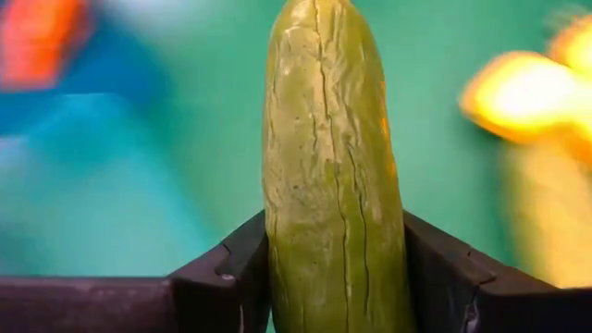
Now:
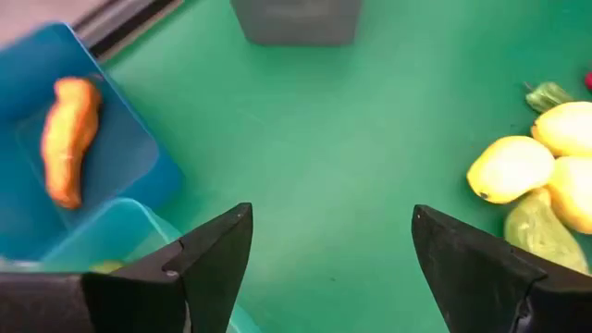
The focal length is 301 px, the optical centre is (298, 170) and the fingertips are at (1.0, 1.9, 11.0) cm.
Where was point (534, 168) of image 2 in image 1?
[550, 94]
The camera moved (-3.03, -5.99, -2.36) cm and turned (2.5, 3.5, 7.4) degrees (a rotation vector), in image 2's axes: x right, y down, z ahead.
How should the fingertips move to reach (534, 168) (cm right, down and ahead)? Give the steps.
Same point in image 1: (550, 94)
Lens distortion: small
With the camera's turn undone = (550, 94) rotated by (-2.5, -3.5, -7.4) degrees = (507, 82)
Parallax in y = 82 − 168 = -86 px
Pixels from centre = 82 − 170 = -88 px
Depth = (focal length × move down − pixels from centre × move ahead) ÷ parallax = (301 × (-5.99) − (-88) × (-2.36)) ÷ (-86) = (-1802.99 − 207.68) ÷ (-86) = -2010.67 ÷ (-86) = 23.4 cm
Right of the camera ≈ 18.6 cm
Down from the camera ≈ -0.1 cm
Offset = (right, down, depth) − fingertips = (18.6, -0.1, 23.4) − (1.0, 1.9, 11.0) = (17.6, -2.0, 12.4) cm
Between the fingers? no
